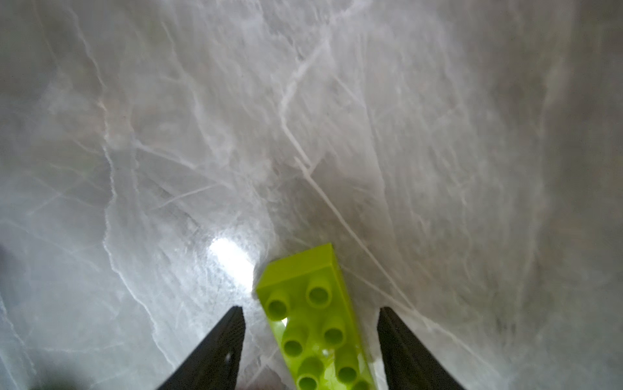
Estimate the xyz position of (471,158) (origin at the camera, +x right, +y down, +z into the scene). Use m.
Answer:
(0.065, -0.014, 0.088)

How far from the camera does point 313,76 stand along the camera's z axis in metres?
0.087

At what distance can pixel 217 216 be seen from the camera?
3.95 inches

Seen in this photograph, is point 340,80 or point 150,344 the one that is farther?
point 150,344

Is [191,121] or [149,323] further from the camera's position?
[149,323]

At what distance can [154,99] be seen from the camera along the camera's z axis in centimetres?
9.2

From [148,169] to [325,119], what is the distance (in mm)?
81

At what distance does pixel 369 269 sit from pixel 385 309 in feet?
0.054

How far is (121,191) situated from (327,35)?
0.110 metres

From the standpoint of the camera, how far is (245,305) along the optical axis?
108 mm

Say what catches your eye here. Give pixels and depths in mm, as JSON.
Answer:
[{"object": "lime long brick", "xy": [313, 324], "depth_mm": 83}]

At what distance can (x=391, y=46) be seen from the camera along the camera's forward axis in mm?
83

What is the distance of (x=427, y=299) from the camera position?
101 mm

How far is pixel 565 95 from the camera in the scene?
0.269ft

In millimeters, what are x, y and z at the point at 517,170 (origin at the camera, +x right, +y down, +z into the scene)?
(83, -9, 88)

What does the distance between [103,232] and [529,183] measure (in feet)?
0.627

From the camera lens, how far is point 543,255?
0.094m
